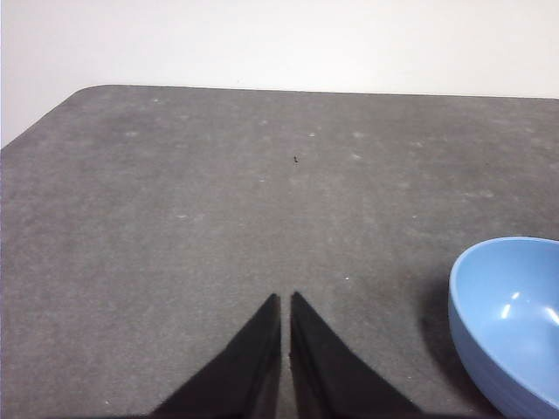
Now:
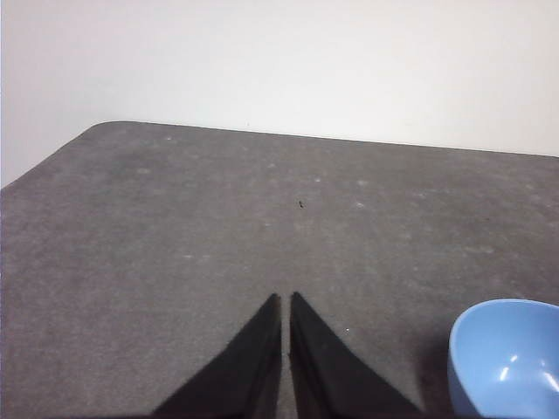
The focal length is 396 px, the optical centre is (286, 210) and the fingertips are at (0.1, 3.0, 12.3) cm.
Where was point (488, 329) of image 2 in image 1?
[488, 268]
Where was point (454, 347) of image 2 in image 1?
[455, 291]
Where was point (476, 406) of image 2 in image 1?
[478, 341]
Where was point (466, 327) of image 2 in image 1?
[466, 268]
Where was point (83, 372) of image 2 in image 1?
[82, 332]
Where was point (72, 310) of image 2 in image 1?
[66, 274]
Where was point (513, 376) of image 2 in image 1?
[514, 313]
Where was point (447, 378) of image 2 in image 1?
[448, 320]
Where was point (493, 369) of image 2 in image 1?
[494, 307]
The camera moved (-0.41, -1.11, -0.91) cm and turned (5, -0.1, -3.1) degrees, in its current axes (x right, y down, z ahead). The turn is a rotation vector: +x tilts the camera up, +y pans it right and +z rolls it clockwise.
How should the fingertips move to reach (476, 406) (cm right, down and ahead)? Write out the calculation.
In image 1: (478, 341)
Lens distortion: small, but the parallax is too slight for a reliable depth
Depth by eye ≈ 19.0 cm
Right of the camera = (x − centre x) × depth / focal length = (476 − 286) × 19.0 / 396 = 9.1 cm
Down from the camera = (y − centre y) × depth / focal length = (406 − 210) × 19.0 / 396 = 9.4 cm
Offset = (right, down, depth) − fingertips = (9.1, 9.4, 19.0) − (0.1, 3.0, 12.3) = (9.0, 6.4, 6.7) cm
Is that point where the fingertips would close? no
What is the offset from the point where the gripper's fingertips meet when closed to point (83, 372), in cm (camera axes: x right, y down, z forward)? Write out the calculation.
In image 1: (82, 332)
Lens distortion: small
Corrected for the turn = (82, 332) rotated by (-5, 0.1, 3.1) degrees = (69, 359)
Shift in x = 69 − 83 = -14 px
Pixels from centre = 69 − 286 = -217 px
Depth = (focal length × move right − pixels from centre × move ahead) / shift = (396 × (-0.41) − (-217) × (-0.91)) / (-14) = (-162.36 − 197.47) / (-14) = -359.83 / (-14) = 25.7 cm
Right of the camera = (x − centre x) × depth / focal length = (83 − 286) × 25.7 / 396 = -13.2 cm
Down from the camera = (y − centre y) × depth / focal length = (372 − 210) × 25.7 / 396 = 10.5 cm
Offset = (right, down, depth) − fingertips = (-13.2, 10.5, 25.7) − (0.1, 3.0, 12.3) = (-13.3, 7.5, 13.4) cm
Is that point where the fingertips would close? no
